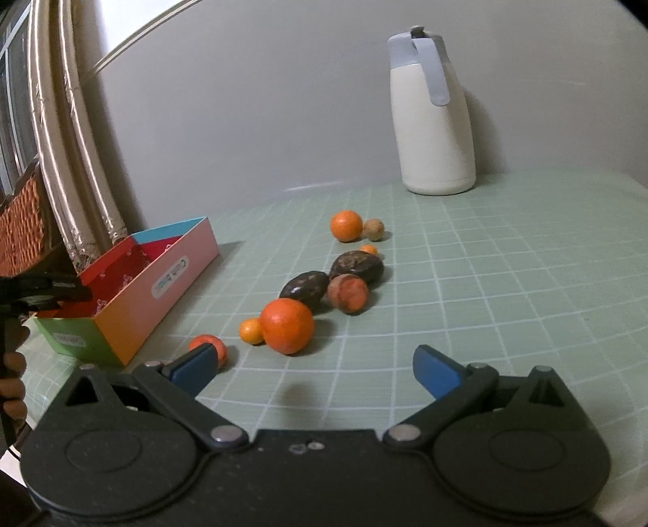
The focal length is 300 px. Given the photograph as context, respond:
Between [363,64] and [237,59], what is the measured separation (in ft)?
0.89

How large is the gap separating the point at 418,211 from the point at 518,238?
0.525 ft

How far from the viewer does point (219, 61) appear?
0.52 metres

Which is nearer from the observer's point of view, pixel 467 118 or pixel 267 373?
pixel 267 373

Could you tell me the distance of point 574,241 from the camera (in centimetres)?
24.9

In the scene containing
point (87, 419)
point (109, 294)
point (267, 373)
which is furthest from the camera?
point (109, 294)

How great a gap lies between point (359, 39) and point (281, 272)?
479 millimetres

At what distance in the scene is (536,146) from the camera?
0.46m

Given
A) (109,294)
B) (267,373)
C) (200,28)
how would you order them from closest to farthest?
(267,373), (109,294), (200,28)

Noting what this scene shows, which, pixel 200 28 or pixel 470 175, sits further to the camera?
pixel 200 28

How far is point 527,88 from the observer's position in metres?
0.40

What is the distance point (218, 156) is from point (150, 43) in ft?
1.29

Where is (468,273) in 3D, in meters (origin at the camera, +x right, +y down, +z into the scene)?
(0.139, -0.001, 0.254)

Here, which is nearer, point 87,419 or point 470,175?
point 87,419

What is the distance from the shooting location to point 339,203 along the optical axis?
1.685 feet

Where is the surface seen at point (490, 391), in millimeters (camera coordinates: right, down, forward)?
(51, 35, 74)

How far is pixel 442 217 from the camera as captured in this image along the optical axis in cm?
37.6

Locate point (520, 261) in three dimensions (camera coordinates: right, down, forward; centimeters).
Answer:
(19.9, -1.3, 24.8)

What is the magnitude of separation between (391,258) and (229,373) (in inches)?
7.75

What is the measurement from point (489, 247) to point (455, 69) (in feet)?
1.31

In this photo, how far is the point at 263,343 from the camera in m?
0.24

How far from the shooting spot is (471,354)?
176 millimetres

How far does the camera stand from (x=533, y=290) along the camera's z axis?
0.21 m
